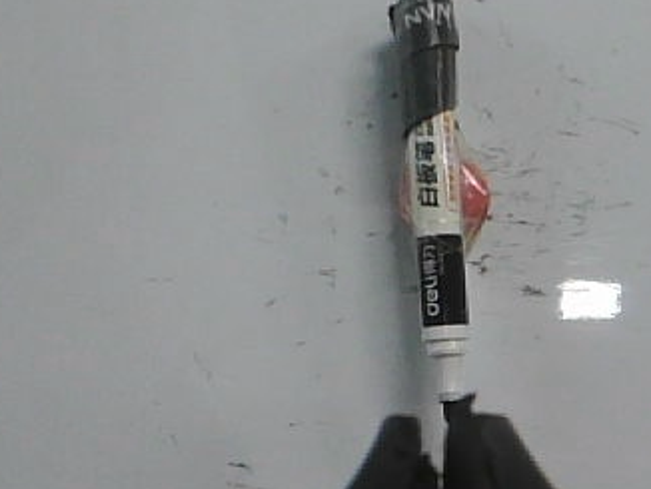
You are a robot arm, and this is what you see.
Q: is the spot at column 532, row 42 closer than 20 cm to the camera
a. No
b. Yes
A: a. No
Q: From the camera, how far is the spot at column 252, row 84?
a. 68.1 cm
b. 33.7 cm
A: b. 33.7 cm
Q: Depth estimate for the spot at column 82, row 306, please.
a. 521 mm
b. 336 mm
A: b. 336 mm
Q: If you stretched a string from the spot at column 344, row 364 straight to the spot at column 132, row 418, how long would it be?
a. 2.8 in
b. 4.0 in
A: a. 2.8 in
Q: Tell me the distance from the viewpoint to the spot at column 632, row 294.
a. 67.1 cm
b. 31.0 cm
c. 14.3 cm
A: b. 31.0 cm
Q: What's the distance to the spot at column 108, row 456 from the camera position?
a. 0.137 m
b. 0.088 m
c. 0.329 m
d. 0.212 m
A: c. 0.329 m
